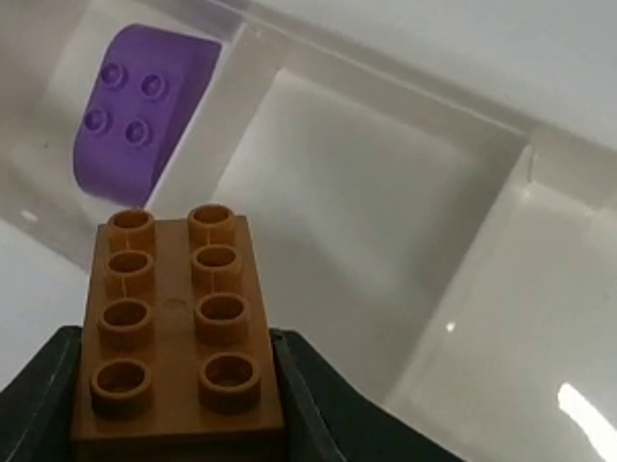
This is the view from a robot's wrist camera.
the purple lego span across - 3.4 centimetres.
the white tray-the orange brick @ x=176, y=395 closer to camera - The orange brick.
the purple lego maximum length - 6.0 centimetres.
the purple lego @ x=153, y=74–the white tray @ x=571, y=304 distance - 14.4 centimetres.
